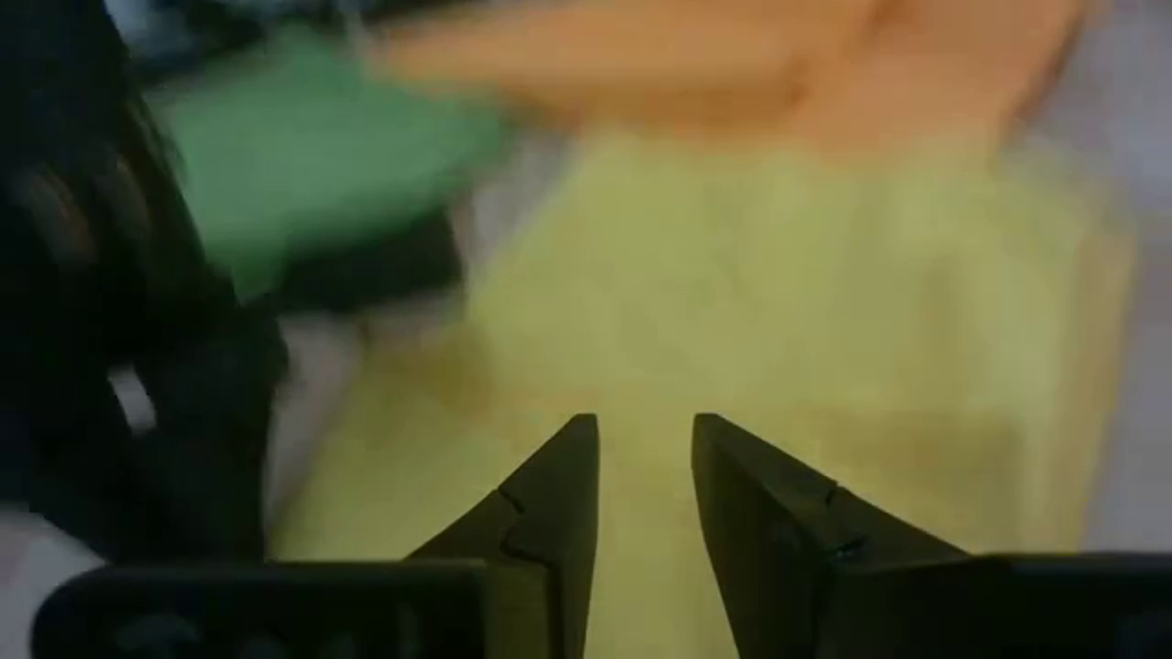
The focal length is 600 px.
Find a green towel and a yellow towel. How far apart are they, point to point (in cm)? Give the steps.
Green towel: at (323, 152), depth ≈ 33.4 cm
Yellow towel: at (872, 310), depth ≈ 19.0 cm
Offset in the image plane ≈ 25.8 cm
Depth offset = 33.4 - 19.0 = 14.4 cm
Straight-line distance = sqrt(offset in the image plane^2 + depth offset^2) = sqrt(25.8^2 + 14.4^2) = 29.5 cm
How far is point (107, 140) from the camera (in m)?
0.15
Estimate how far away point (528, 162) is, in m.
0.29
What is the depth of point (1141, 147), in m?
0.20
